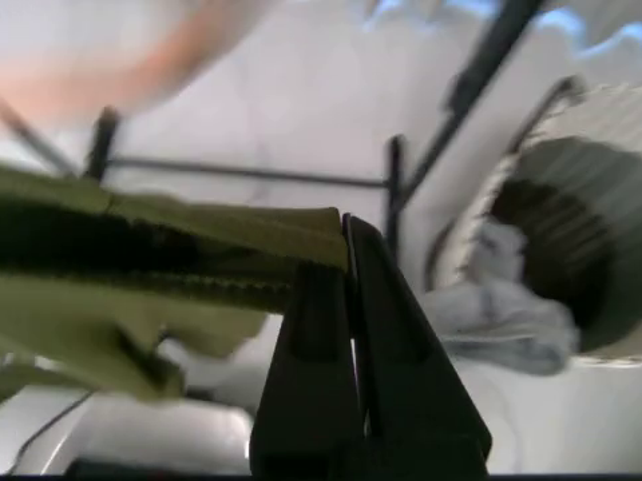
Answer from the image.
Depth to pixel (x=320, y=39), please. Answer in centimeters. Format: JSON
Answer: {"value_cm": 115.3}
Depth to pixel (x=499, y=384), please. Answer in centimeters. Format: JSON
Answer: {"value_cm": 94.8}
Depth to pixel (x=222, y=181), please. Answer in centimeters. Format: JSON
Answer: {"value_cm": 103.6}
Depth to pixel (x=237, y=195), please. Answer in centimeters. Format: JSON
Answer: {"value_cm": 102.6}
